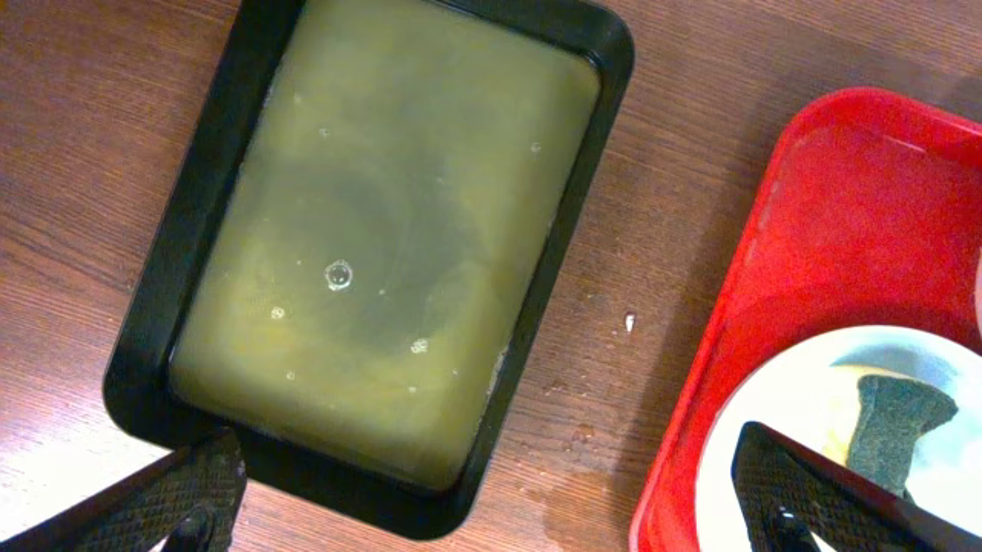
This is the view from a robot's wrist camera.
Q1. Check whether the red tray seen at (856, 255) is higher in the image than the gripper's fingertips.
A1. Yes.

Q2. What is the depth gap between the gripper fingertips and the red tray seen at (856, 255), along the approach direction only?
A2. 183 mm or so.

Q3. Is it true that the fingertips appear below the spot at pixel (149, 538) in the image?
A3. No.

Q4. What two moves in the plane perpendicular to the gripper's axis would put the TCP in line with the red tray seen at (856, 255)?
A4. It's 204 mm right and 38 mm down.

